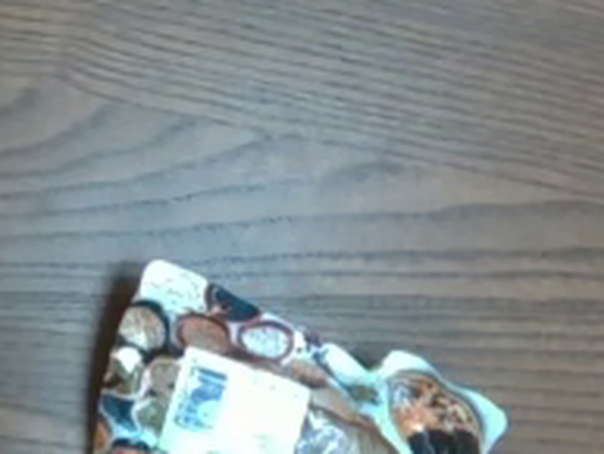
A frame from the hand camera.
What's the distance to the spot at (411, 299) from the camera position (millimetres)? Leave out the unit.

428

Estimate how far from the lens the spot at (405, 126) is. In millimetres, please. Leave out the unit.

432

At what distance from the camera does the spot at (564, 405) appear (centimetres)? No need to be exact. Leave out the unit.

45

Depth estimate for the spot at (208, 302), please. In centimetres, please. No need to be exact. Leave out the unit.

37

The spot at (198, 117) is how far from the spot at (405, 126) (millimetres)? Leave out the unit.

83

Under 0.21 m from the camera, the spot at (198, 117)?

No

